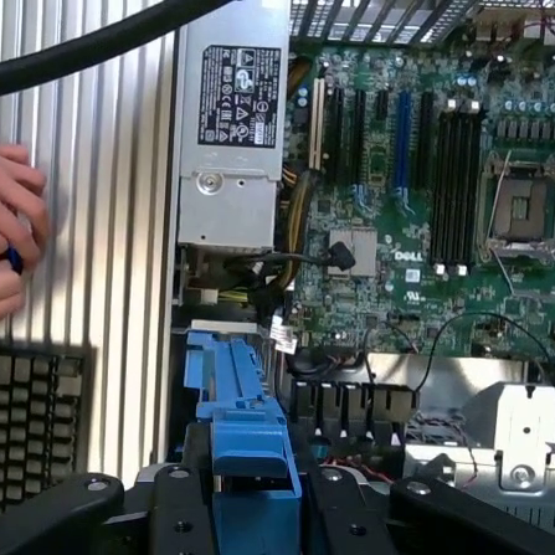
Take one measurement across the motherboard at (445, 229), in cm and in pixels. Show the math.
Physical size: about 28.9 cm
Edges: (445, 47), (445, 354)
Apparent size = 354 - 47 = 307 px
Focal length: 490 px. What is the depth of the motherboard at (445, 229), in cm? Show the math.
Depth = focal length * physical size / apparent size = 490 * 28.9 / 307 = 46.1 cm
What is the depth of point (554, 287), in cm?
46.2
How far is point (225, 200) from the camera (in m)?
0.320
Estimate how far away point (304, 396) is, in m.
0.398
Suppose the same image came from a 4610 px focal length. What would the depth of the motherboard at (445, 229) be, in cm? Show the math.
Depth = focal length * physical size / apparent size = 4610 * 28.9 / 307 = 434.0 cm
